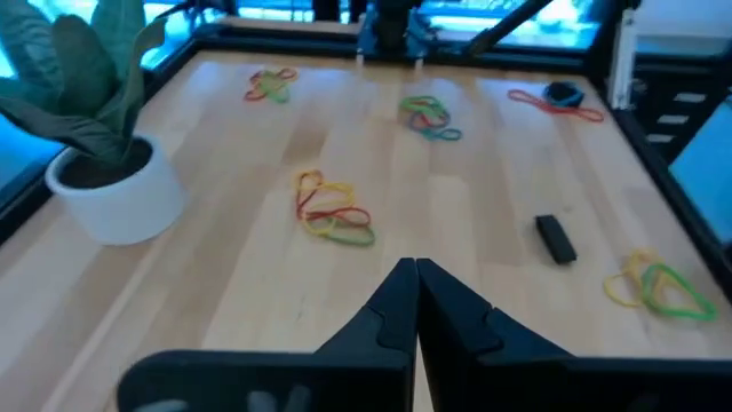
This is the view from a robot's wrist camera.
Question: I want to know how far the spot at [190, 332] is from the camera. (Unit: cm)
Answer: 31.1 centimeters

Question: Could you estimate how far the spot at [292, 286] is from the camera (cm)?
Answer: 34.5 centimeters

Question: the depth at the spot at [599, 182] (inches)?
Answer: 18.0 inches

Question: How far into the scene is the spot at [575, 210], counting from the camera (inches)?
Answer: 16.6 inches

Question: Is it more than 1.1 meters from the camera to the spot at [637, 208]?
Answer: no

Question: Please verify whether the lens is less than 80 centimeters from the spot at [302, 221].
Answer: yes

